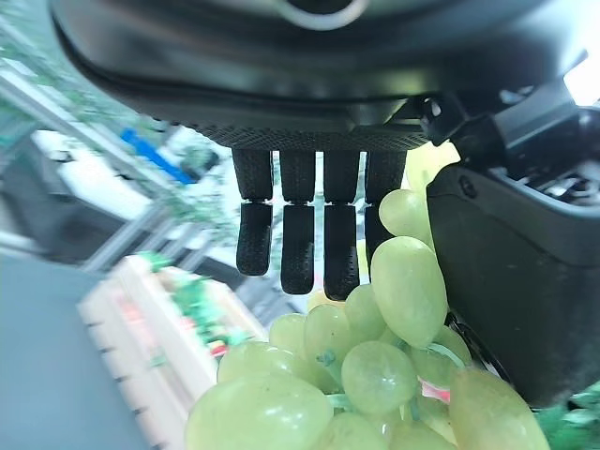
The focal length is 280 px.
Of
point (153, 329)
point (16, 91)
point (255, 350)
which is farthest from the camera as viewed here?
point (16, 91)

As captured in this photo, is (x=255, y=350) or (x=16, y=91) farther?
(x=16, y=91)

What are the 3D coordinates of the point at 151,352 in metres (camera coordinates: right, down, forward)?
(-0.273, 0.197, 0.475)

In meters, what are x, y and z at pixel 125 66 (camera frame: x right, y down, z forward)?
(-0.033, -0.029, 0.049)

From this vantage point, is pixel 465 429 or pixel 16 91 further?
pixel 16 91

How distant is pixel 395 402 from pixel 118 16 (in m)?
0.10

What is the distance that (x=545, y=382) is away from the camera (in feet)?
0.21

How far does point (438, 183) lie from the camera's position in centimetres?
6.8

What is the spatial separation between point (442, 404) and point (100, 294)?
0.64 metres

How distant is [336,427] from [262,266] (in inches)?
3.37

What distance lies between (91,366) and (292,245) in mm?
502

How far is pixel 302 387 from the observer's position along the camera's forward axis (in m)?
0.07

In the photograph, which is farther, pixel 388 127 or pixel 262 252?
pixel 262 252

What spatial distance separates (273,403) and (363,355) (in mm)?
26

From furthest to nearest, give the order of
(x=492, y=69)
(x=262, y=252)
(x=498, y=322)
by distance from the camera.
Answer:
(x=262, y=252) > (x=498, y=322) > (x=492, y=69)

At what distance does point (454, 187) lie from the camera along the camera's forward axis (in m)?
0.06

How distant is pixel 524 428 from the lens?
66 millimetres

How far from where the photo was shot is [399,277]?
81 millimetres

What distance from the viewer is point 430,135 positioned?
0.06 m

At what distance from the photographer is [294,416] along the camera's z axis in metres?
0.07

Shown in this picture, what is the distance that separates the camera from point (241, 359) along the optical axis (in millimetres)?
86

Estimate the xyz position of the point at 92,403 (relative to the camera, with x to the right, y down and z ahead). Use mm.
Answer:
(-318, 242, 404)
